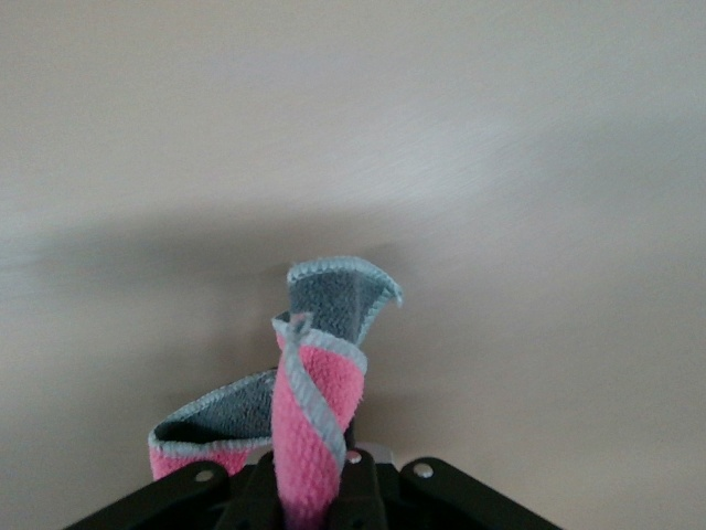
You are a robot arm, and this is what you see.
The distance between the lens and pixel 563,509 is 0.18 m.
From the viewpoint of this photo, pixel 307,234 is 0.17 m away.
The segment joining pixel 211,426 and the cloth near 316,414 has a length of 0.07 m.
